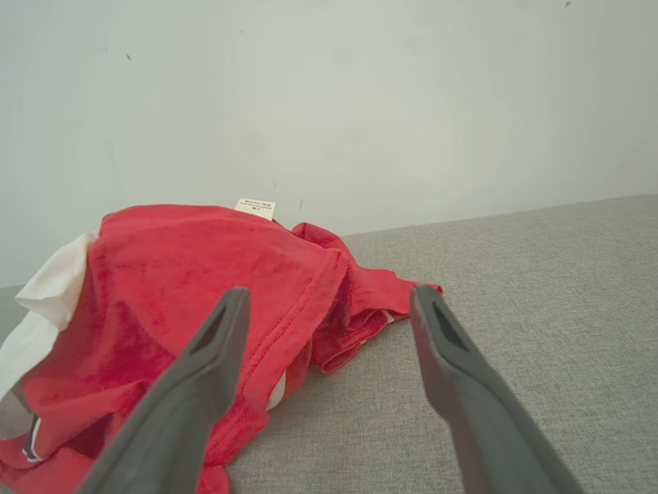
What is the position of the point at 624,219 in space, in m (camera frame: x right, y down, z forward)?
(0.287, -0.027, 0.374)

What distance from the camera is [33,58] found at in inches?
23.27

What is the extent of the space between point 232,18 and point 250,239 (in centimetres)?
43.4

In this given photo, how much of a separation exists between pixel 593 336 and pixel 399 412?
5.20 inches

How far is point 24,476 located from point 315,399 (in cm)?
16.0

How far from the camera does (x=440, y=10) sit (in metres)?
0.510

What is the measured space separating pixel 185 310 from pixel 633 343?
0.255 metres

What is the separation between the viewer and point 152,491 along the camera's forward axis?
0.188 ft

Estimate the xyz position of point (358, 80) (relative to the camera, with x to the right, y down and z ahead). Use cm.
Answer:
(4.1, -21.9, 55.1)

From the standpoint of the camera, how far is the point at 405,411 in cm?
21.3

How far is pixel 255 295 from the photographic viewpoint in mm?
208

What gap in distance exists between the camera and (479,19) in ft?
1.666

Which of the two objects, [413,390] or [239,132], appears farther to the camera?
[239,132]

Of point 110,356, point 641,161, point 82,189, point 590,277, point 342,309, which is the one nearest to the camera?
point 110,356

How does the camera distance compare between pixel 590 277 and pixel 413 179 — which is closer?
pixel 590 277

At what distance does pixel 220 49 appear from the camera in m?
0.558

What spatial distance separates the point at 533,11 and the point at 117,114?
572 mm

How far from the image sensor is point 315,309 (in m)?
0.212

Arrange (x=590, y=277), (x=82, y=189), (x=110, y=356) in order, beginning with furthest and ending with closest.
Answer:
(x=82, y=189) > (x=590, y=277) > (x=110, y=356)

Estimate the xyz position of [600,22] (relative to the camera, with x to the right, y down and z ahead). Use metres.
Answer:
(0.331, -0.273, 0.490)

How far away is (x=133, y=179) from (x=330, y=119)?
320 millimetres

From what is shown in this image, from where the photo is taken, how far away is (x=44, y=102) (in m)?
0.613

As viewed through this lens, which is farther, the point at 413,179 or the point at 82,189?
the point at 82,189
